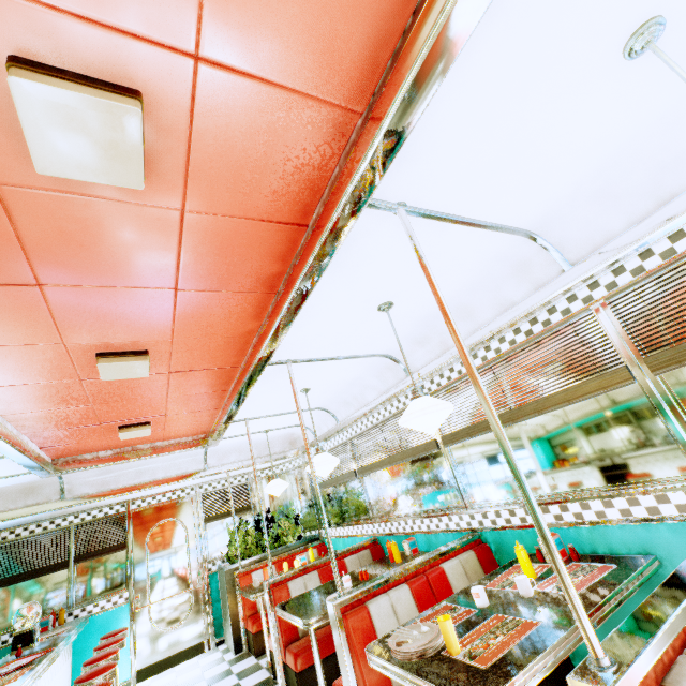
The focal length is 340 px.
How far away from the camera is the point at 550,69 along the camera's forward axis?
1396 millimetres

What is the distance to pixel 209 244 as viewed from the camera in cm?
191

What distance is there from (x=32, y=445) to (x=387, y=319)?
13.9 ft

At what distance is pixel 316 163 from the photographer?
164cm

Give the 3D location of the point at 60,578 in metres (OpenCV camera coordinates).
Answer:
(-4.55, 3.79, 5.53)

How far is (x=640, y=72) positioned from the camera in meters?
1.52

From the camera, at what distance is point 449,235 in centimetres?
225

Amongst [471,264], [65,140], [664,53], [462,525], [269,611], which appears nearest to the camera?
[65,140]

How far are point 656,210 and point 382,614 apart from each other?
330cm

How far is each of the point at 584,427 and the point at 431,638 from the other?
1.80 meters

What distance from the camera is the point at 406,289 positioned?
277 centimetres

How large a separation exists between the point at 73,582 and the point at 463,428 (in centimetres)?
667

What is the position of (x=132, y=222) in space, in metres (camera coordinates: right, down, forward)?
(-1.02, -0.58, 1.65)

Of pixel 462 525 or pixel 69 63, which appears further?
pixel 462 525

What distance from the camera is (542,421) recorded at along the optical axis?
2846 millimetres

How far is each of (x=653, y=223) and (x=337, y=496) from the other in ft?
18.2

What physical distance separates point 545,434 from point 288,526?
5489mm

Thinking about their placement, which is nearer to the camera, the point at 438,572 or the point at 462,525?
the point at 438,572

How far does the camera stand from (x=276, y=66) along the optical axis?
1.23m

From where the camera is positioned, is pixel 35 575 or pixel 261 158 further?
pixel 35 575

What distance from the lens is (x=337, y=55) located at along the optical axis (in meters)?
1.25

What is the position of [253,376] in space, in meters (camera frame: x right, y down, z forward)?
(-0.86, 0.33, 3.31)

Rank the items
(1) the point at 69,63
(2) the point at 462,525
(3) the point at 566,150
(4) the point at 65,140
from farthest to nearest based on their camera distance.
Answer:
(2) the point at 462,525, (3) the point at 566,150, (4) the point at 65,140, (1) the point at 69,63
